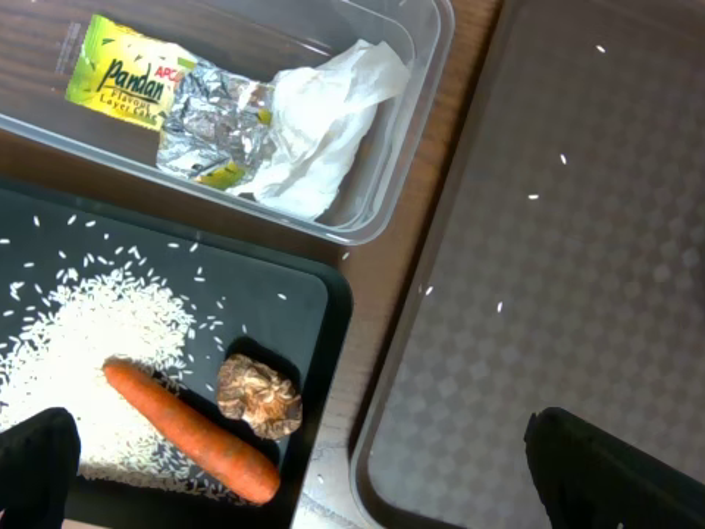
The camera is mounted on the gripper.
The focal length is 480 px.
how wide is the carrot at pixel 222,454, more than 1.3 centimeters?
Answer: Yes.
